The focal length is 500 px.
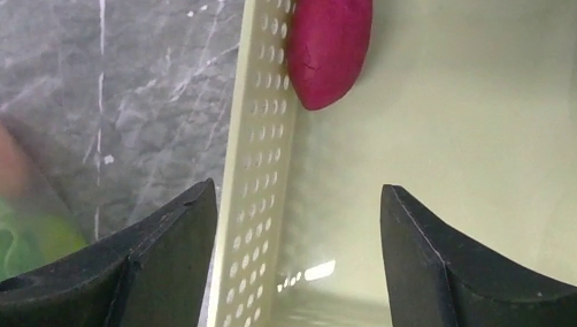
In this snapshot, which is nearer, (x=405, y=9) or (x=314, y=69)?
(x=314, y=69)

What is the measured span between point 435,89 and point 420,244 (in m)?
0.23

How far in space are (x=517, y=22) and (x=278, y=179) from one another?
0.571 ft

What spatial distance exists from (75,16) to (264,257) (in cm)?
22.3

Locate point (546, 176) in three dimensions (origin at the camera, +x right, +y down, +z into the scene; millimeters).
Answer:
(155, 8, 291)

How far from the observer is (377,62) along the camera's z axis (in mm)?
310

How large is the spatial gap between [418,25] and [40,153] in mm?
294

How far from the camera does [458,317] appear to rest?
0.220ft

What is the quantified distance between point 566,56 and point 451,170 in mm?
95

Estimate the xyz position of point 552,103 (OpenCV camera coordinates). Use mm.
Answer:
(157, -36, 285)

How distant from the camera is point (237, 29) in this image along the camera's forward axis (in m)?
0.33

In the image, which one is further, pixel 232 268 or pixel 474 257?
pixel 232 268

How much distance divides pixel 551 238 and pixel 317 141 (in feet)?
0.51

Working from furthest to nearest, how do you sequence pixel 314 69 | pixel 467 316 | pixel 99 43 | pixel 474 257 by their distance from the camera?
pixel 99 43, pixel 314 69, pixel 474 257, pixel 467 316

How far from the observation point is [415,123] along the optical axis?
309 mm

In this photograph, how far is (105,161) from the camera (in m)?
0.38

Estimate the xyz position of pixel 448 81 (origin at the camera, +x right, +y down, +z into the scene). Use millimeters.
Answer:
(99, -51, 300)

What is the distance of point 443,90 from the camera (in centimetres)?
30.2

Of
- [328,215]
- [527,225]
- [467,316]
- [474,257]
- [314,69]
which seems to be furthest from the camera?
[328,215]

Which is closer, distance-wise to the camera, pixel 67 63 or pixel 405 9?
pixel 405 9

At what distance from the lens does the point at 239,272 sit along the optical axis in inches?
11.22

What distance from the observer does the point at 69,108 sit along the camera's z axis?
0.38m

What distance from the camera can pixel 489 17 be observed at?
0.947 ft
